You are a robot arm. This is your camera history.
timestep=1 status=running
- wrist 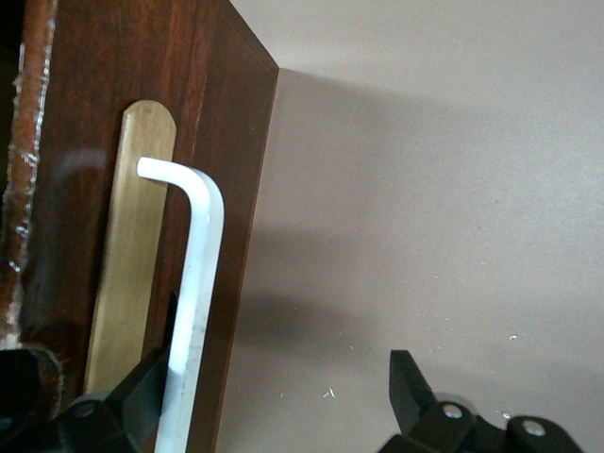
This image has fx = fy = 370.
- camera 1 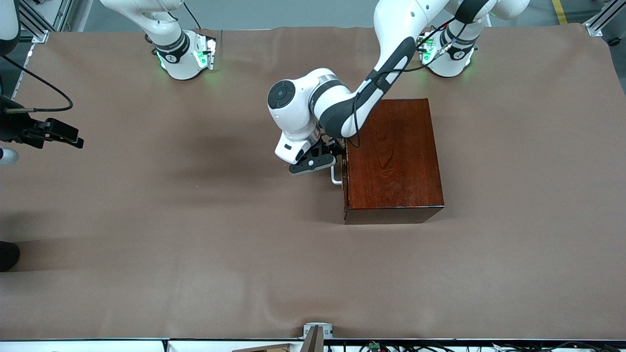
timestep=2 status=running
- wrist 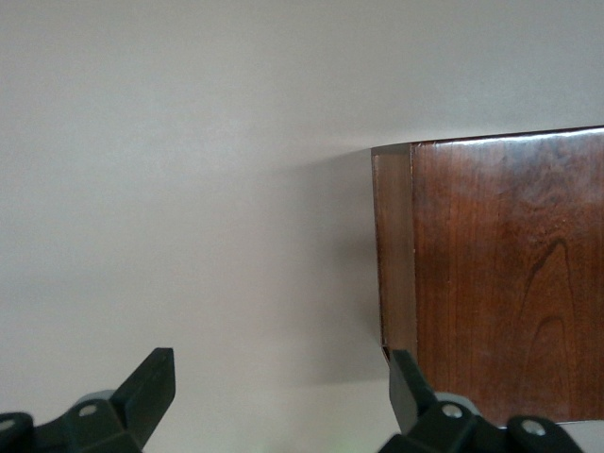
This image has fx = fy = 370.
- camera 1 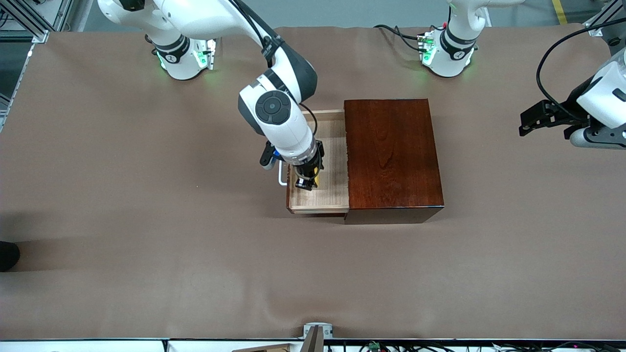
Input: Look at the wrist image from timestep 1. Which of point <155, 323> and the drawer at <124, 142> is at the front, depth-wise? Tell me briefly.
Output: Looks like the drawer at <124, 142>.
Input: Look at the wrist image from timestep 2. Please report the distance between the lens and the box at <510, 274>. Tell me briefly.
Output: Close to 0.397 m.
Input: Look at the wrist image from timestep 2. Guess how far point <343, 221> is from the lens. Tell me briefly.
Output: About 0.599 m.
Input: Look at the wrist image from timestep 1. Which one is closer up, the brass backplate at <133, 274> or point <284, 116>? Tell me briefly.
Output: Closer: the brass backplate at <133, 274>
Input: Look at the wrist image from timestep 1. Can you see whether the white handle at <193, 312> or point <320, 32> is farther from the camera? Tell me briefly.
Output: Point <320, 32> is the more distant one.
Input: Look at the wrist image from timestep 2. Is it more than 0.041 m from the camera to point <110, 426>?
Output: yes
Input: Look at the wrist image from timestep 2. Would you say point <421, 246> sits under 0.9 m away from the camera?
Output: yes
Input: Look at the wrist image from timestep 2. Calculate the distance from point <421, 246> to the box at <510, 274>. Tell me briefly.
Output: 0.104 m
